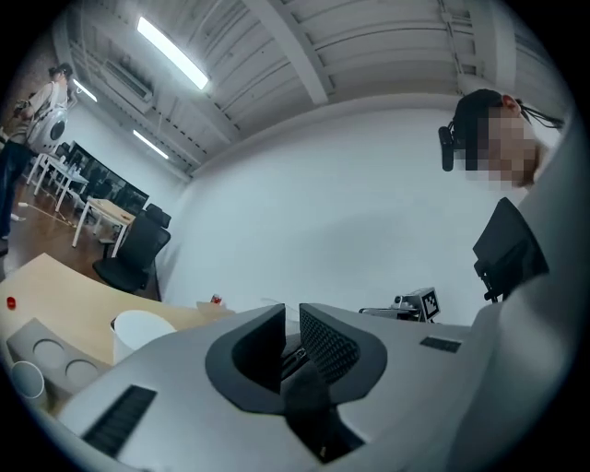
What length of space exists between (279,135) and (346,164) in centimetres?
128.1

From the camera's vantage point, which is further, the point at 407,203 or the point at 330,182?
the point at 330,182

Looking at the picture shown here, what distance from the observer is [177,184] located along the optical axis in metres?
4.00

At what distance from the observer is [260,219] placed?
37.14 inches

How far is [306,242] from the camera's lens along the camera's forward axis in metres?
0.69

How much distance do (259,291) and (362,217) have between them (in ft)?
2.07

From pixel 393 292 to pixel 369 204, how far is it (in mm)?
402

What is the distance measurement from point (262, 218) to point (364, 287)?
0.74 metres

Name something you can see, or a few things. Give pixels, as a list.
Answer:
- similar dark strip (305,406)

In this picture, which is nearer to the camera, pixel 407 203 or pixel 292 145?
pixel 407 203

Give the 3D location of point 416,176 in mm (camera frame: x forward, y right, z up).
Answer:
(536, 608, 295)

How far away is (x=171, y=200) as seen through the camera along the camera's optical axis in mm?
3884

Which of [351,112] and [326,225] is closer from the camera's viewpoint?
[326,225]

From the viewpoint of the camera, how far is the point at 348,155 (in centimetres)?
82.3

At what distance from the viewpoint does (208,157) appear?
11.649ft

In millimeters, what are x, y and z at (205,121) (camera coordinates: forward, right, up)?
(1841, -1633, 2083)

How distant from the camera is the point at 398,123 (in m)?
0.74

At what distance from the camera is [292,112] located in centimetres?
162.2
